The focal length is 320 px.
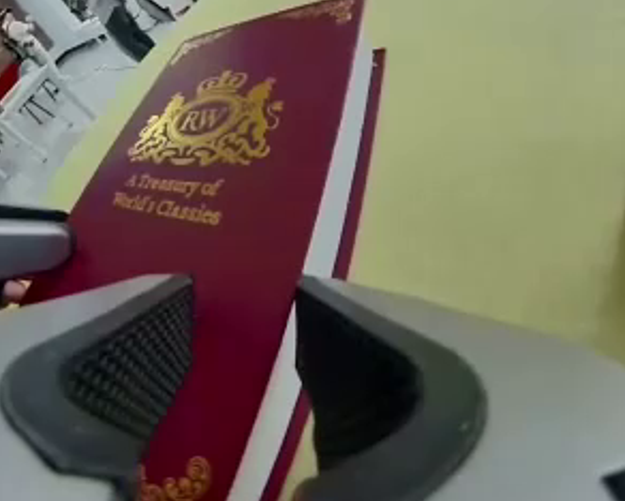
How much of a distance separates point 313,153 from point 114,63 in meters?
4.253

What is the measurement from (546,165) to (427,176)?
0.058 metres

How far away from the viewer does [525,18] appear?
166 mm

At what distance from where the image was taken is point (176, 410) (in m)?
0.111

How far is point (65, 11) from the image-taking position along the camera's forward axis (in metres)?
3.412

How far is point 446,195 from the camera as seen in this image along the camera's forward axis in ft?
0.508

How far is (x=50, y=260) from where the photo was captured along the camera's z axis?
14.1 cm

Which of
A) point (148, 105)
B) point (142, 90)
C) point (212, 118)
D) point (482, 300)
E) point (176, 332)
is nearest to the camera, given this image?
point (176, 332)

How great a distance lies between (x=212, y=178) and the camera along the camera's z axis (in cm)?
14.7

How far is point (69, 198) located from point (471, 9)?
16.22 inches

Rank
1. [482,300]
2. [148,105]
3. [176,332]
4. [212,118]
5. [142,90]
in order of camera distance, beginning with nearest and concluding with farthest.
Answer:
[176,332]
[482,300]
[212,118]
[148,105]
[142,90]

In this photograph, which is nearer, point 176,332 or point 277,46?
point 176,332

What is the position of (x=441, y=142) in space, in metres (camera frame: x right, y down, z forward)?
(0.071, -0.053, 0.164)

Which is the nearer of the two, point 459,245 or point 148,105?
point 459,245

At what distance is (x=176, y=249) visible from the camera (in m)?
0.139

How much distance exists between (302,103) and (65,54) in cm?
706.3

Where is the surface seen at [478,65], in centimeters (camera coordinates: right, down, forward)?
(10.8, -10.4, 17.0)

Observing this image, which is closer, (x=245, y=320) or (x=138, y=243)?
(x=245, y=320)

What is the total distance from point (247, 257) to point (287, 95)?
87 millimetres

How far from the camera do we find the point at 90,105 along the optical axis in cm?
269.2

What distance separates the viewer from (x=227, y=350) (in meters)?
0.114

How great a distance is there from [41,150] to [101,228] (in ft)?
12.176

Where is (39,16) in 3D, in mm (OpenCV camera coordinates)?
(-4832, -3740, 3330)
